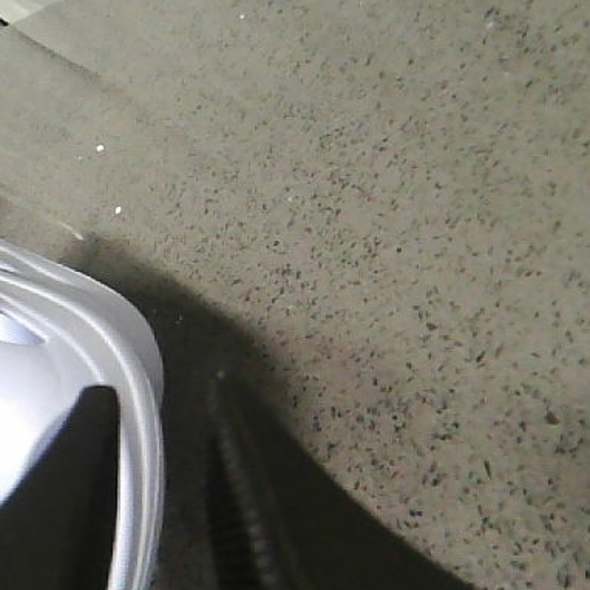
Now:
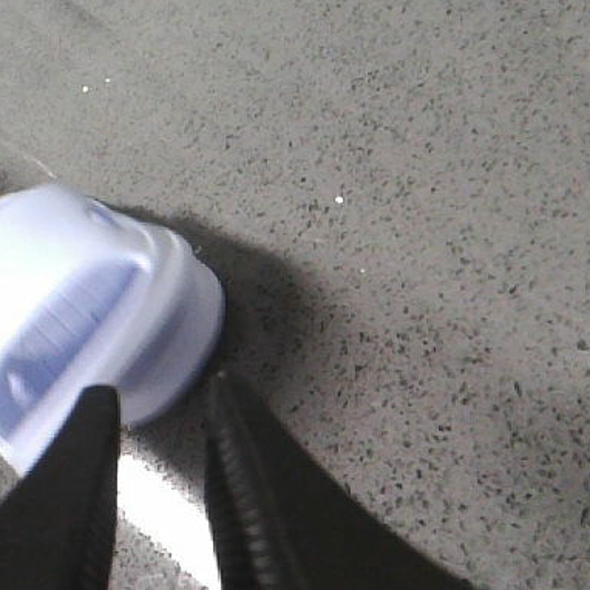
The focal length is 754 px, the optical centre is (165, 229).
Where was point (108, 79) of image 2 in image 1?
[100, 147]
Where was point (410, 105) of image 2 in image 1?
[375, 161]
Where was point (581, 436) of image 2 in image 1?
[552, 522]
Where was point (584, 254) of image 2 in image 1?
[550, 316]
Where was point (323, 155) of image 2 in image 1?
[294, 216]
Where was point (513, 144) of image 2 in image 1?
[476, 198]
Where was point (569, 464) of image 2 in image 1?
[541, 553]
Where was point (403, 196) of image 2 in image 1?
[371, 258]
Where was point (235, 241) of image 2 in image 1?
[213, 310]
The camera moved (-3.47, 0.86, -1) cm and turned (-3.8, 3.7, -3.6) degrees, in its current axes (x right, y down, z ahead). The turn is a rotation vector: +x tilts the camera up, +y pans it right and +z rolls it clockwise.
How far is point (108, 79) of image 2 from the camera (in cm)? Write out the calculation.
Same point in image 1: (100, 147)
Lens distortion: small
Without the rotation = (100, 147) rotated by (3.8, -3.7, 3.6) degrees = (57, 90)
Shift in x = 57 - 108 = -51 px
Pixels from centre = 57 - 165 = -108 px
Depth = (focal length * move right - pixels from centre * move ahead) / shift = (754 * (-3.47) - (-108) * (-1)) / (-51) = (-2616.38 - 108) / (-51) = -2724.38 / (-51) = 53.4 cm
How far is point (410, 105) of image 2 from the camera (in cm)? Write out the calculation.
Same point in image 1: (375, 161)
Lens distortion: small
Without the rotation = (375, 161) rotated by (3.8, -3.7, 3.6) degrees = (330, 123)
Shift in x = 330 - 410 = -80 px
Pixels from centre = 330 - 165 = 165 px
Depth = (focal length * move right - pixels from centre * move ahead) / shift = (754 * (-3.47) - 165 * (-1)) / (-80) = (-2616.38 - (-165)) / (-80) = -2451.38 / (-80) = 30.6 cm
